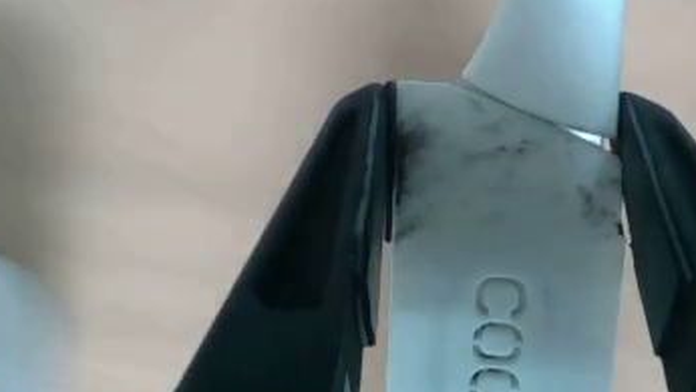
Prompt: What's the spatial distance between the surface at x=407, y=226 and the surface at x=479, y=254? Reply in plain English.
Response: The distance separating the surface at x=407, y=226 and the surface at x=479, y=254 is roughly 1.4cm.

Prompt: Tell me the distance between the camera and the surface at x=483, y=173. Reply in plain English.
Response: Along the camera's viewing axis, the surface at x=483, y=173 is 11.6cm out.

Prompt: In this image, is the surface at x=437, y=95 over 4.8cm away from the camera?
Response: yep

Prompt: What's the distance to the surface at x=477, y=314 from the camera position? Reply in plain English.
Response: Measured from the camera, the surface at x=477, y=314 is 12.1cm away.

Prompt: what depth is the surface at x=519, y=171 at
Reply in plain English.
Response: Along the camera's viewing axis, the surface at x=519, y=171 is 11.5cm out.

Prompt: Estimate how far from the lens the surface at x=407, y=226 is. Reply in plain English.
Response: Along the camera's viewing axis, the surface at x=407, y=226 is 12.1cm out.

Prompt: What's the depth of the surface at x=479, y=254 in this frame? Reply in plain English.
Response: The distance between the lens and the surface at x=479, y=254 is 11.8cm.

